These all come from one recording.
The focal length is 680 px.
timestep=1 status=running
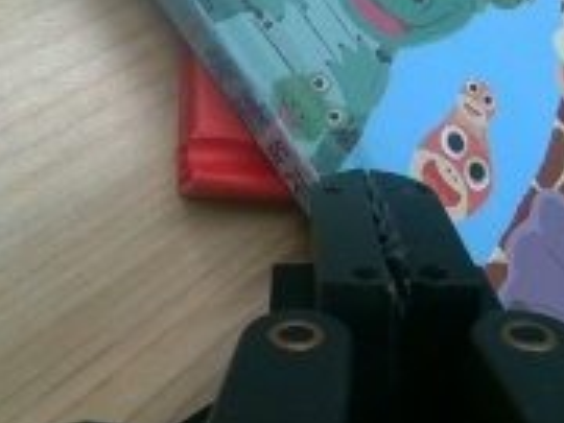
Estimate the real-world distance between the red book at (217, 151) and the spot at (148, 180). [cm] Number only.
1.4

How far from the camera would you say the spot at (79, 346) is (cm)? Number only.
10.6

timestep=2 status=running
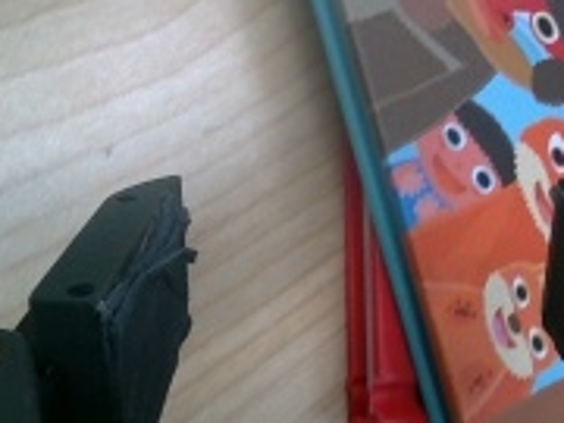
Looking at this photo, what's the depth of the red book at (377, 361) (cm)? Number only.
11.8

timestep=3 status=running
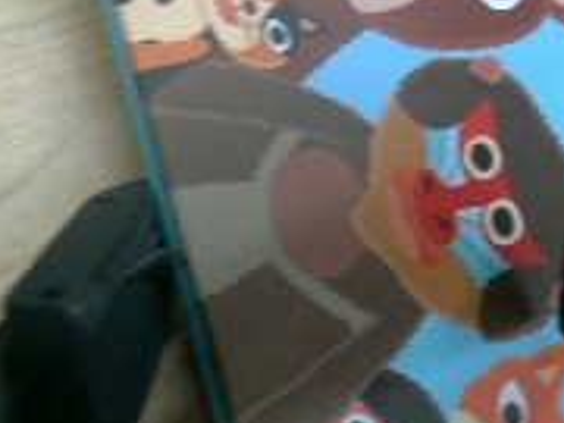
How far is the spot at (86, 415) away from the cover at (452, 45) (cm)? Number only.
7.7

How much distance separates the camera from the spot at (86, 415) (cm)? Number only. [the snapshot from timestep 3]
6.8

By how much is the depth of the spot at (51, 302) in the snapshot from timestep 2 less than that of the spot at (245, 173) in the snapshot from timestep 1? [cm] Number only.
4.5

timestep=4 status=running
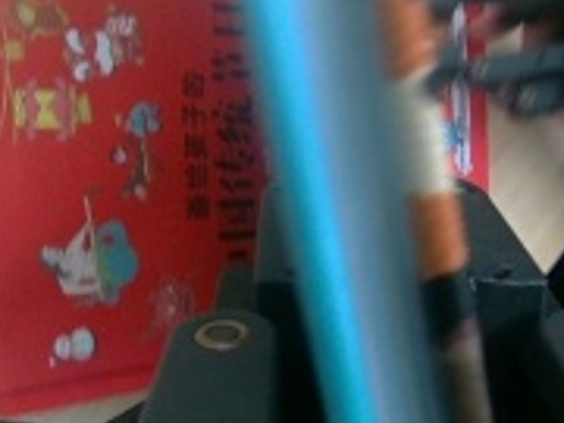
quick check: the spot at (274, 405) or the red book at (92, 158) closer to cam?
spot at (274, 405)

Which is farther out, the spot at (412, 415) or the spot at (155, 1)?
spot at (155, 1)

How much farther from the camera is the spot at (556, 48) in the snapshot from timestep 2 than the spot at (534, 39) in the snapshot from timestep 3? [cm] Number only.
2.7

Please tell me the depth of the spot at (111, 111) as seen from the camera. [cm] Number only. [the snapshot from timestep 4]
23.4

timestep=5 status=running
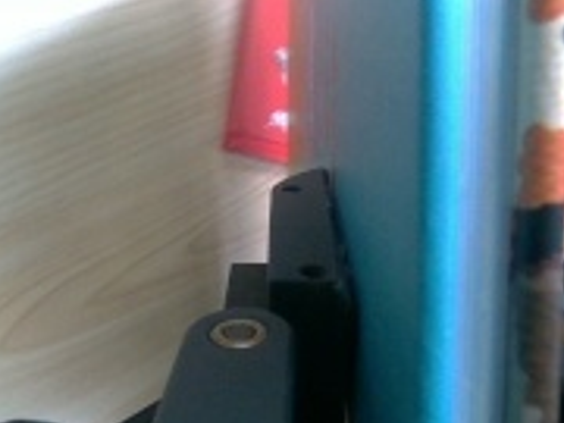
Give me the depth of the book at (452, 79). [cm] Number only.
5.4

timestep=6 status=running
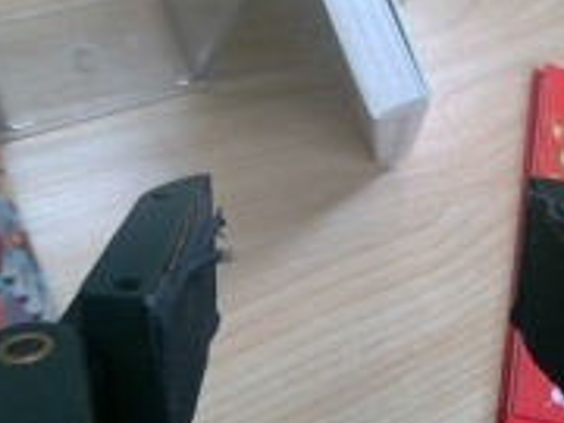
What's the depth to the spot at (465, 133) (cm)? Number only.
31.4

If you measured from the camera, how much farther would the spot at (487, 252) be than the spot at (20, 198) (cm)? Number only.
5.5

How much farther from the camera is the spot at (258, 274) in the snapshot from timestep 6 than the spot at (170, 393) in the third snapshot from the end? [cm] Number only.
20.2

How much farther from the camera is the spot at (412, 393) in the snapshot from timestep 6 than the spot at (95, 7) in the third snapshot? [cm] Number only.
16.4

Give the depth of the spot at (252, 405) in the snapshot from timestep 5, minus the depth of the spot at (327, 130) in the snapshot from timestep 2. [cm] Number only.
-7.3

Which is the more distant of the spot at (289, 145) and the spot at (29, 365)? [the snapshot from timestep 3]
spot at (289, 145)

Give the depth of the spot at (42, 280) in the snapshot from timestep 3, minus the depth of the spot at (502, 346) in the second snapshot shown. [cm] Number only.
-5.1

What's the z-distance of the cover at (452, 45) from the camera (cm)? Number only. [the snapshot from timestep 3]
10.8

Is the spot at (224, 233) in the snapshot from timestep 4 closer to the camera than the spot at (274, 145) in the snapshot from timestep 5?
Yes

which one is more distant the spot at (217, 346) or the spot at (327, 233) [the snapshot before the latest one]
spot at (327, 233)

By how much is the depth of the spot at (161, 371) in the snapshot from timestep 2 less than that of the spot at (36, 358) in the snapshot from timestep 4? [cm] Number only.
13.6

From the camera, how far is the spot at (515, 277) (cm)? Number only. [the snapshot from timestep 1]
12.3

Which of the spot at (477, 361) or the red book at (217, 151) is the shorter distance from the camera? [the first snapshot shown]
spot at (477, 361)

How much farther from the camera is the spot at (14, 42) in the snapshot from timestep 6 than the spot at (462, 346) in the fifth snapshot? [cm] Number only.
20.4

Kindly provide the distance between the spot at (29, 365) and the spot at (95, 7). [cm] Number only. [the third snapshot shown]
6.7

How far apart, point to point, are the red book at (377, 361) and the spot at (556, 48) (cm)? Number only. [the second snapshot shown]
7.9

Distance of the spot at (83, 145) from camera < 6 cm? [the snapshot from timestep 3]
No

